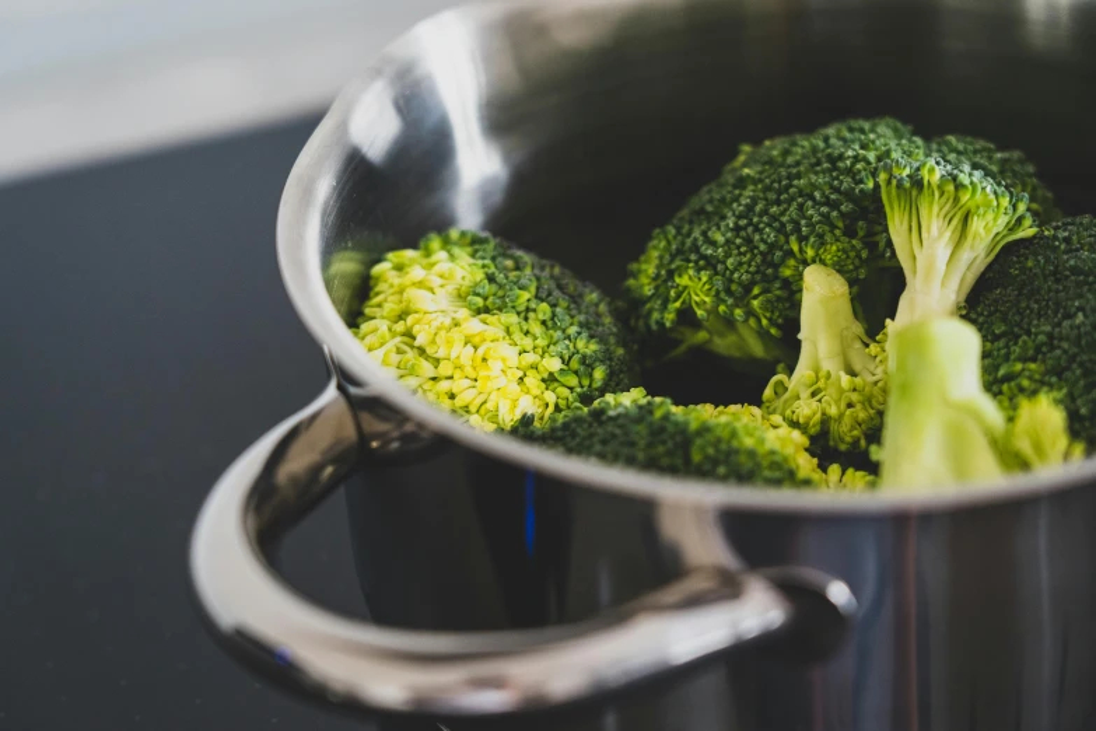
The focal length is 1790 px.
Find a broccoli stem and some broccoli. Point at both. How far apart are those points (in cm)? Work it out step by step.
Broccoli stem: at (830, 369), depth ~ 34.5 cm
Broccoli: at (689, 441), depth ~ 29.7 cm
Offset across the image ~ 3.3 cm
Depth offset = 34.5 - 29.7 = 4.8 cm
Distance = sqrt(offset across the image**2 + depth offset**2) = sqrt(3.3**2 + 4.8**2) = 5.8 cm
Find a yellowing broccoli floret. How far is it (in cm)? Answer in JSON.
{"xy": [492, 331], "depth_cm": 34.8}
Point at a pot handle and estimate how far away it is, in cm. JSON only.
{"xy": [430, 656], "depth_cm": 25.4}
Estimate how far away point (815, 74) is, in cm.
41.2
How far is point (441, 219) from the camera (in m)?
0.388
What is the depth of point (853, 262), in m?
0.349
